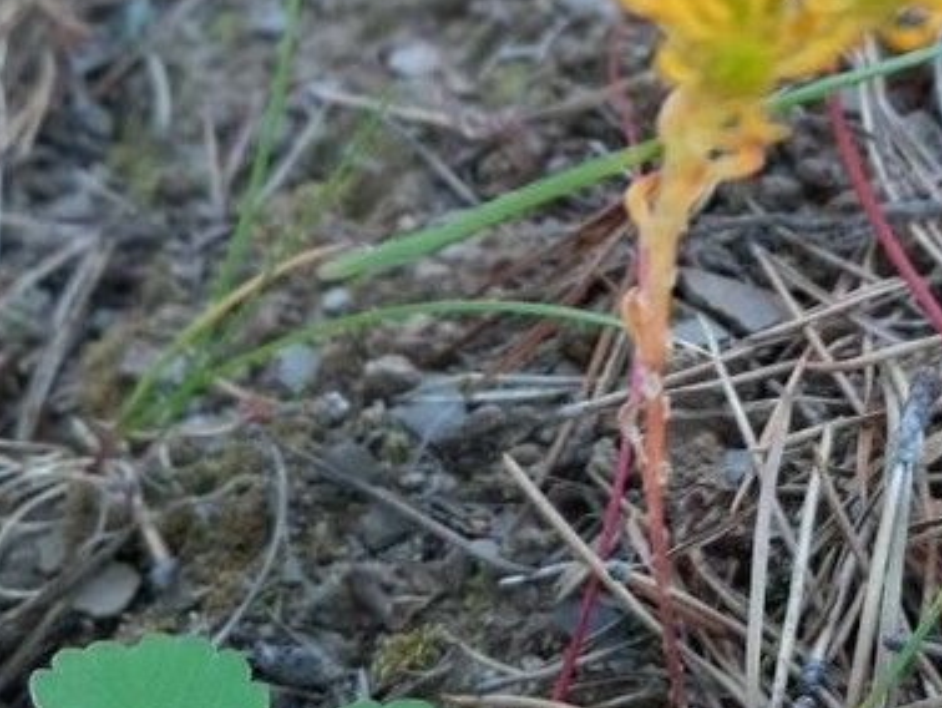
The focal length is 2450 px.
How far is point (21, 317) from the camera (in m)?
0.401
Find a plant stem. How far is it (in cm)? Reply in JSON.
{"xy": [651, 340], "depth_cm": 26.4}
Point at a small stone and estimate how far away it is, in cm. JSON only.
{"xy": [733, 300], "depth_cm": 35.3}
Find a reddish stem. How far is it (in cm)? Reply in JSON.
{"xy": [559, 696], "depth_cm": 30.4}
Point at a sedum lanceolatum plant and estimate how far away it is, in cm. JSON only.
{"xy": [743, 21], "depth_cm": 23.8}
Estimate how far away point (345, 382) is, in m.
0.363
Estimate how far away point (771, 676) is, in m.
0.302
